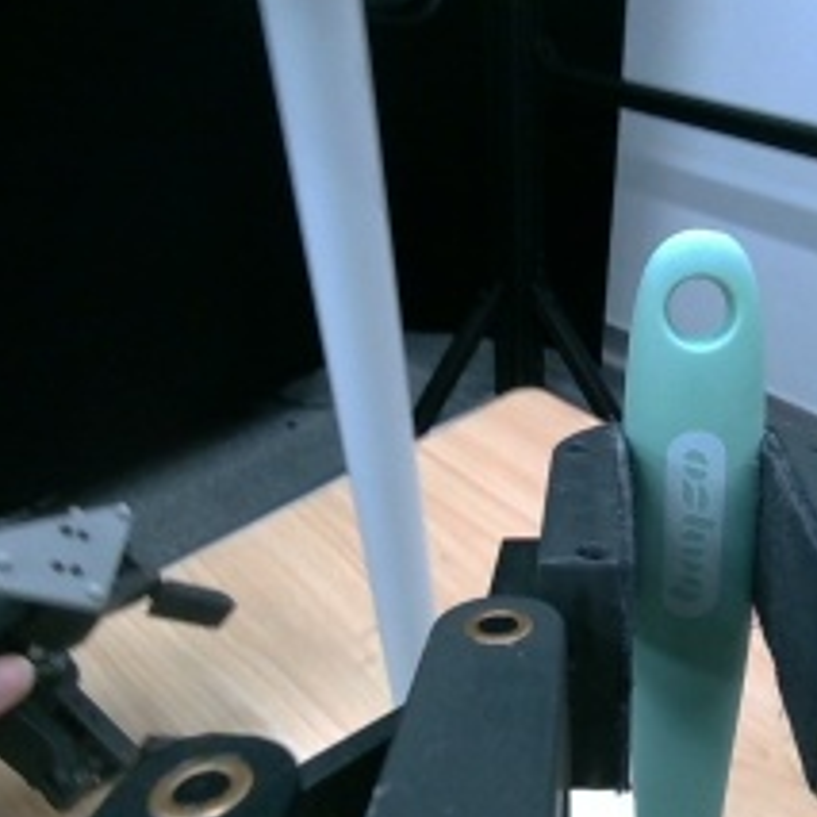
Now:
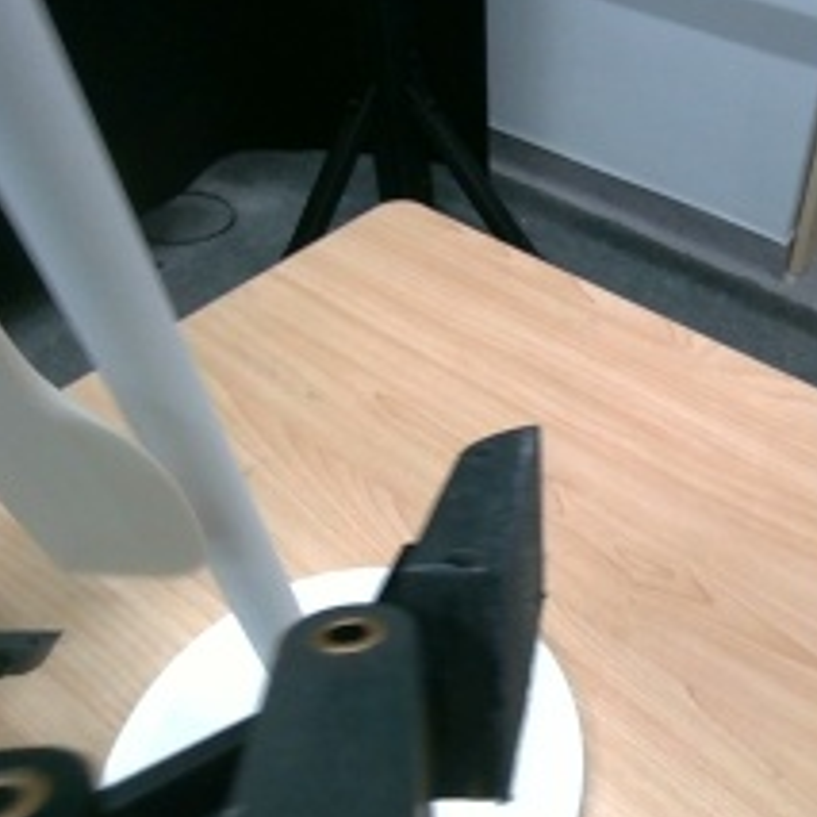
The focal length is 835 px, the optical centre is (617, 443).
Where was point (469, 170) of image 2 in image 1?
[580, 358]
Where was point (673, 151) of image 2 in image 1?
[770, 350]
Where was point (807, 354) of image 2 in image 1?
out of view
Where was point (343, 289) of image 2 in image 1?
[477, 465]
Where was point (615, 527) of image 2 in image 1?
hidden
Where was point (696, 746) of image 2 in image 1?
out of view
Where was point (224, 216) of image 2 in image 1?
hidden
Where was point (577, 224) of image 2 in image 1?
hidden
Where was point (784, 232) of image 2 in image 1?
out of view
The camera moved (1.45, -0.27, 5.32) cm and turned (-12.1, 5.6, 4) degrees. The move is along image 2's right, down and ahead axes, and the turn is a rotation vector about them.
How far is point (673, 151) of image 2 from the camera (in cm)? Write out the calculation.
In image 1: (770, 350)
Lens distortion: small
Without the rotation = (770, 350) rotated by (12.1, -5.6, -4) degrees = (679, 159)
Disparity in y = 159 - 151 = 8 px, too small to triangulate
Depth ~ 161.0 cm
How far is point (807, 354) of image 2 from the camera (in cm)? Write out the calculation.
In image 1: out of view, so can't triangulate
Depth ~ 146.9 cm
